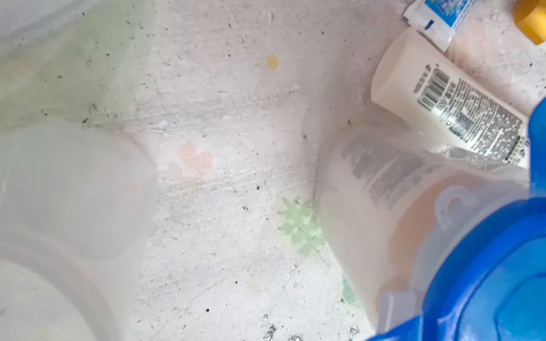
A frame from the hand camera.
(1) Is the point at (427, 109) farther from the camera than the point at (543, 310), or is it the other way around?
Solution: Looks like the point at (427, 109).
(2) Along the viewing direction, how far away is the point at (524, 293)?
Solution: Roughly 9.9 centimeters from the viewpoint.
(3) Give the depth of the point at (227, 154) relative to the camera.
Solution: Roughly 22.6 centimeters from the viewpoint.
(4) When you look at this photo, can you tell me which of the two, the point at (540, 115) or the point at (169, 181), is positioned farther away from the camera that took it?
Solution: My answer is the point at (169, 181).
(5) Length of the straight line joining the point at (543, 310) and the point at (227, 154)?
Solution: Close to 15.9 centimeters.
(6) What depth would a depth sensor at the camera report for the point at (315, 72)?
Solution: Approximately 22.2 centimeters.
